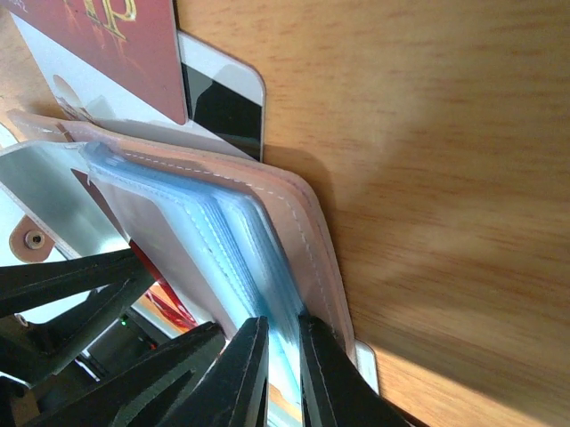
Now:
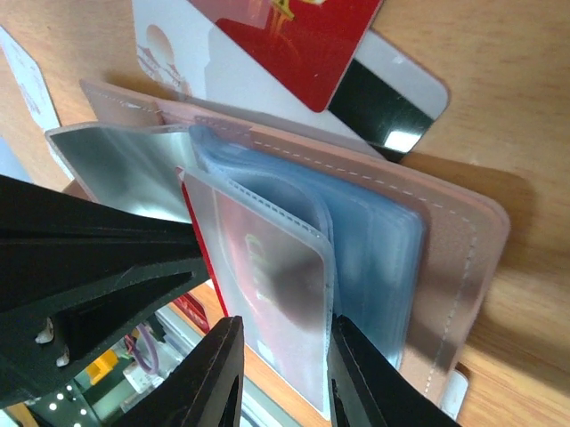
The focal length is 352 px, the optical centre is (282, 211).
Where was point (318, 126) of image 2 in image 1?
[191, 138]
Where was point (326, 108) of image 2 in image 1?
[188, 119]
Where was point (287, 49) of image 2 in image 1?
[137, 70]
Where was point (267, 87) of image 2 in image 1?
[143, 110]
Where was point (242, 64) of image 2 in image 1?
[118, 93]
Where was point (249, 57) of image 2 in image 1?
[119, 85]
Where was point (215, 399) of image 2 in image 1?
on the gripper
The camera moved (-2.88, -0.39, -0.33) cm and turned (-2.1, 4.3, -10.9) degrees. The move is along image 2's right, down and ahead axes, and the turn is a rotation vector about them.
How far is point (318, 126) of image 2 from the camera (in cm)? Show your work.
In image 1: (191, 138)
Lens distortion: small
Without the rotation = (191, 138) rotated by (2.1, -4.3, 10.9) degrees = (179, 104)
Shift in x = 179 - 318 = -139 px
Pixels from centre = 179 - 282 = -103 px
Depth = (focal length * move right - pixels from centre * move ahead) / shift = (352 * (-2.88) - (-103) * (-0.33)) / (-139) = (-1013.76 - 33.99) / (-139) = -1047.75 / (-139) = 7.5 cm
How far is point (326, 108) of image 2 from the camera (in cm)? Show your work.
In image 1: (188, 119)
Lens distortion: small
Without the rotation = (188, 119) rotated by (2.1, -4.3, 10.9) degrees = (179, 84)
Shift in x = 179 - 326 = -147 px
Pixels from centre = 179 - 282 = -103 px
Depth = (focal length * move right - pixels from centre * move ahead) / shift = (352 * (-2.88) - (-103) * (-0.33)) / (-147) = (-1013.76 - 33.99) / (-147) = -1047.75 / (-147) = 7.1 cm
